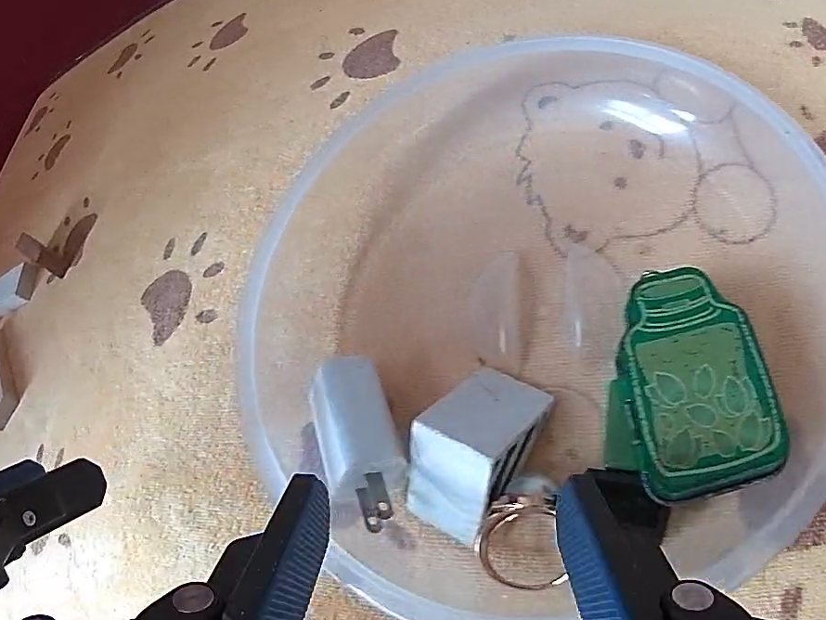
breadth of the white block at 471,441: 3.5cm.
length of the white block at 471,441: 5.8cm.
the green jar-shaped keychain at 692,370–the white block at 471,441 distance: 6.8cm.
